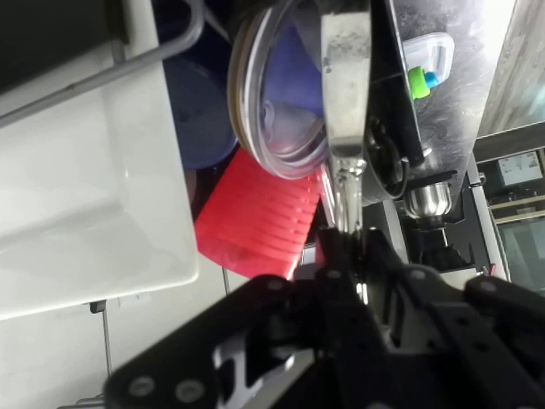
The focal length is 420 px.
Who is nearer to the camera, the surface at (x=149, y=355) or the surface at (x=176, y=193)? The surface at (x=149, y=355) is in front.
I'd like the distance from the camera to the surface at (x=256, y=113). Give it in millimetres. Maybe 168mm.
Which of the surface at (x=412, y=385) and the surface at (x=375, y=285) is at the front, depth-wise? The surface at (x=412, y=385) is closer.
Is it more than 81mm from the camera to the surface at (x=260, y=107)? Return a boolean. true
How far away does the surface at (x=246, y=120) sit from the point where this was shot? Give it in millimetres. The surface at (x=246, y=120) sits about 168mm away.
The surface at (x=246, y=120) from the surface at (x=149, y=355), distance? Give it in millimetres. Roughly 103mm in a straight line.
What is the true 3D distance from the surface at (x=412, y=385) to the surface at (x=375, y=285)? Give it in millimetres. Roughly 67mm.
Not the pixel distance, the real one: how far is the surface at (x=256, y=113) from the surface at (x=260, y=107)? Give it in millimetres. 3mm
